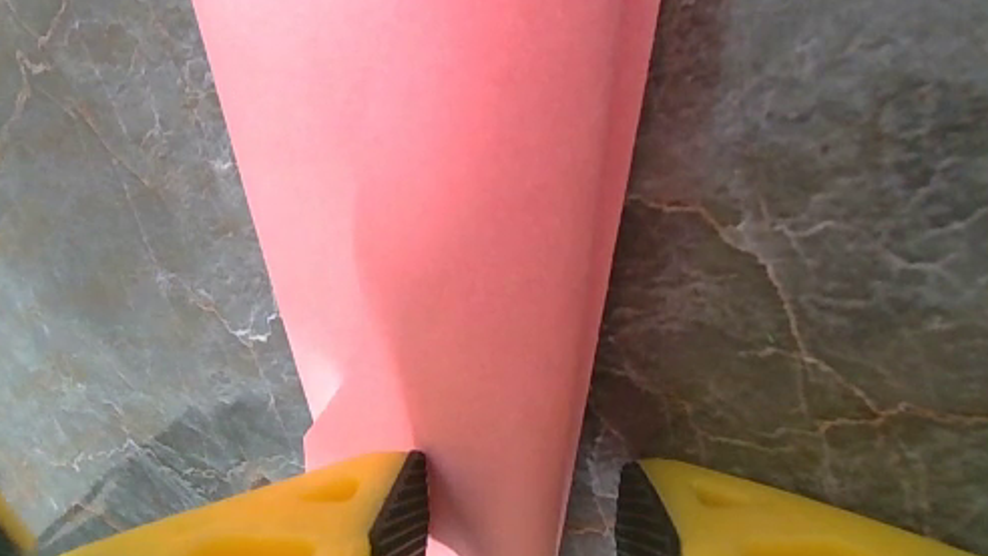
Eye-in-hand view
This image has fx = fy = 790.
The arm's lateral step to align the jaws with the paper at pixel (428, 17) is 1.1 cm to the left.
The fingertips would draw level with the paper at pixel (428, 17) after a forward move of 1.2 cm.
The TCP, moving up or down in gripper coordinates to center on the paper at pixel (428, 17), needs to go 5.3 cm up.
